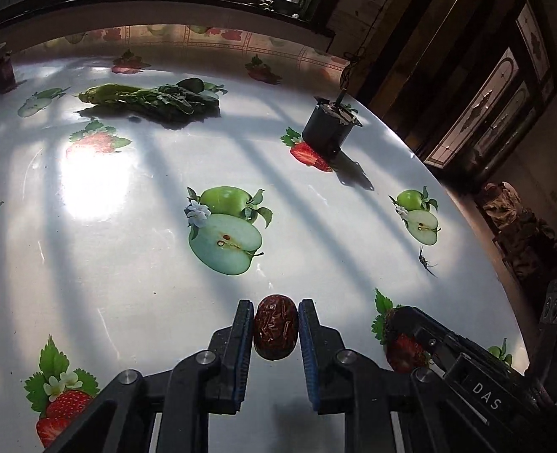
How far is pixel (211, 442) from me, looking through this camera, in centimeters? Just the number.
10.8
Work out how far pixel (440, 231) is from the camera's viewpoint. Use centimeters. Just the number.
30.6
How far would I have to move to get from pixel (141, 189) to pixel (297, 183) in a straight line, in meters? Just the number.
0.159
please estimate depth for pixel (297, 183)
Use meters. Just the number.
0.277
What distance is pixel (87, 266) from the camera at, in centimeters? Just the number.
14.3
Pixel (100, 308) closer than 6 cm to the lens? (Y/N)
N
